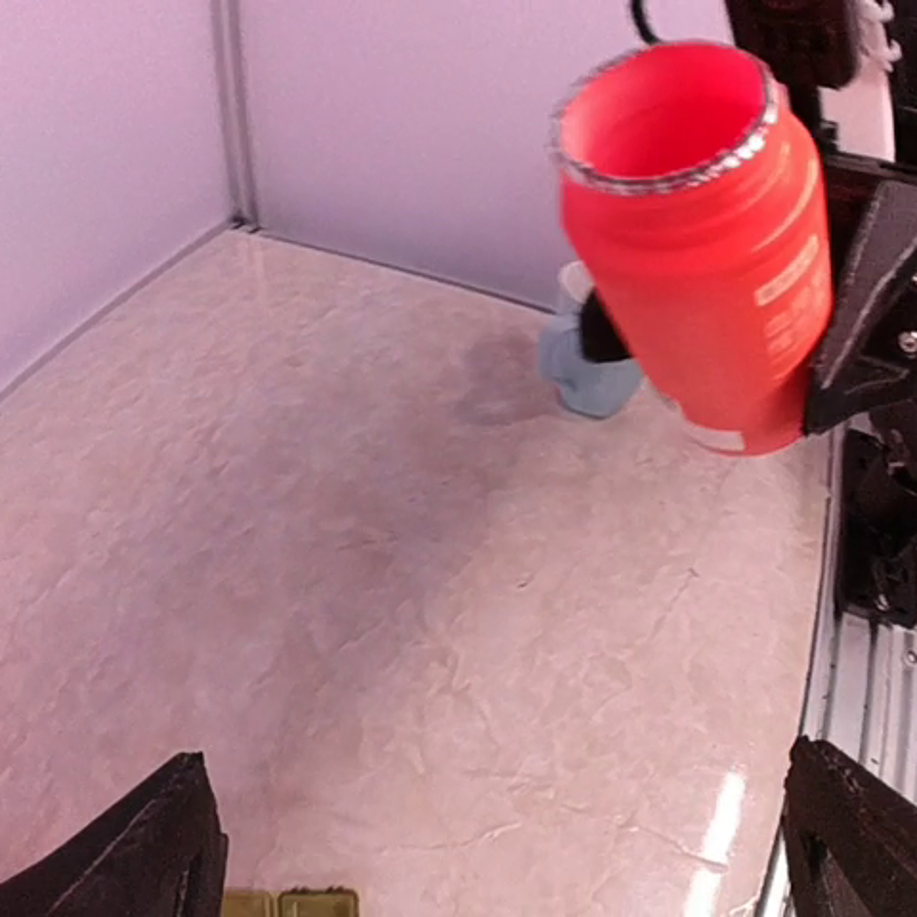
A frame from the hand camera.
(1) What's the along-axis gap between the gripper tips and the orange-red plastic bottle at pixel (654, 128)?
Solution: around 6.8 centimeters
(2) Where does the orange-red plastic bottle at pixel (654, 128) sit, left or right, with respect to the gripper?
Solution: right
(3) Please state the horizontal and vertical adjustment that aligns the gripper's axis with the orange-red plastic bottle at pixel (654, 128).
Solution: right 3.0 centimeters, up 9.3 centimeters
